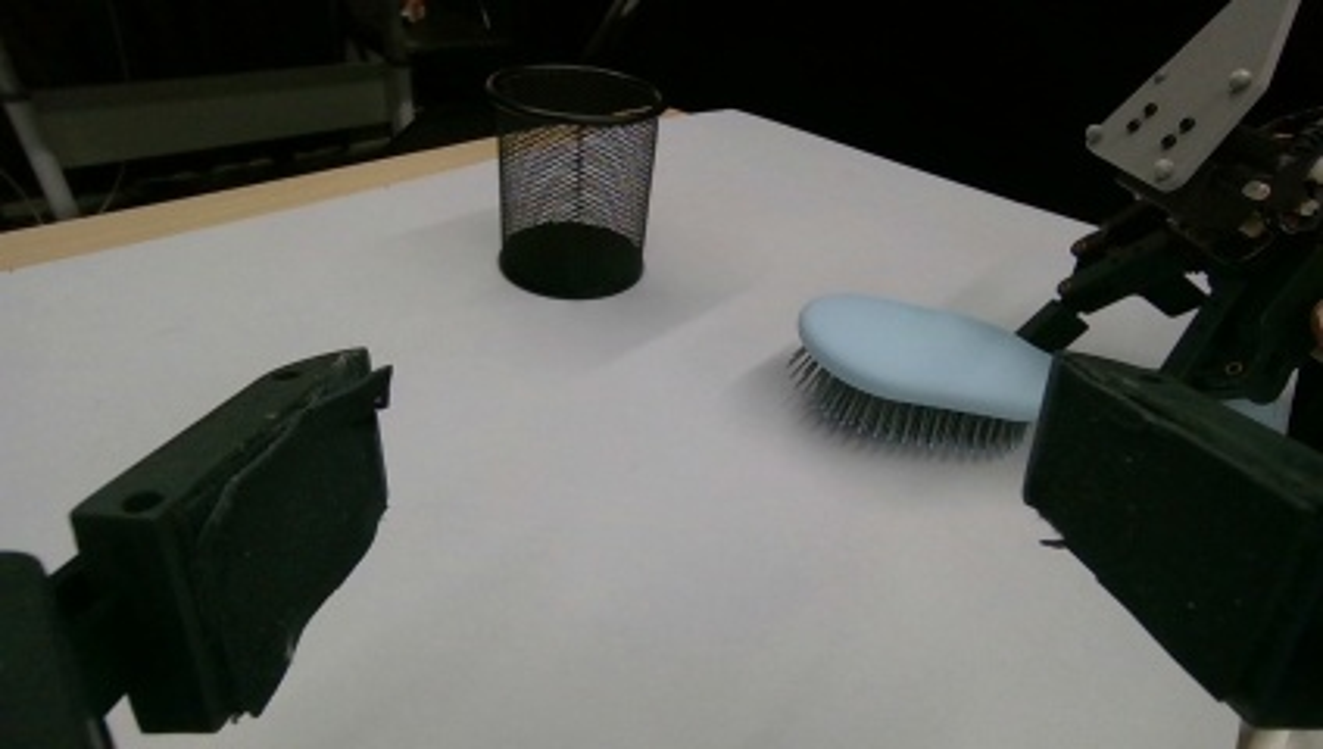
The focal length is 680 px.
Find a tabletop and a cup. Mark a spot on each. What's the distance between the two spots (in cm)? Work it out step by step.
Tabletop: at (656, 516), depth ≈ 24.9 cm
Cup: at (575, 176), depth ≈ 32.2 cm
Offset across the image ≈ 15.2 cm
Depth offset = 32.2 − 24.9 = 7.3 cm
Total distance = √(offset across the image² + depth offset²) = √(15.2² + 7.3²) = 16.9 cm
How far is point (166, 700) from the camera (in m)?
0.061
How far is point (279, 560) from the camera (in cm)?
6.9
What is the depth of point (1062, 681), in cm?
21.2
